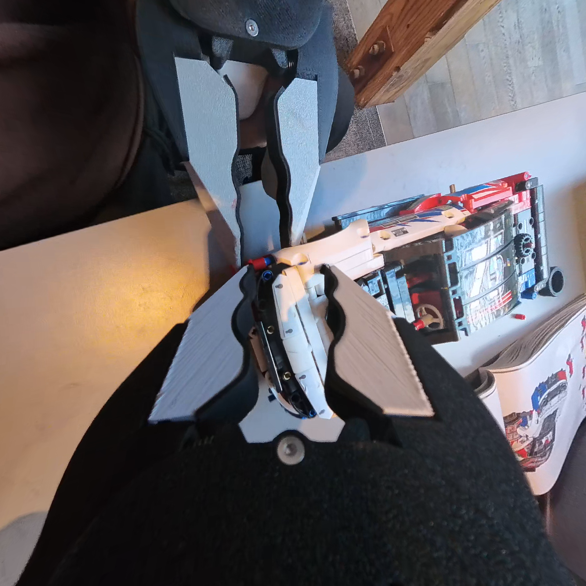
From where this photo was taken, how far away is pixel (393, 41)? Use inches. Roughly 31.1in from the viewpoint.
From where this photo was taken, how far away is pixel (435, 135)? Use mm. The depth is 268mm.
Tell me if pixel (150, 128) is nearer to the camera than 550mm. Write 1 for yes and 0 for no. 1
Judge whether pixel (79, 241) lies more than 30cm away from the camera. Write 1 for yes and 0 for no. 0
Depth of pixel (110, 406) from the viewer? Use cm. Pixel (110, 406) sits about 6.4cm away.
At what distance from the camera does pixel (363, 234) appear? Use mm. 166mm from the camera.
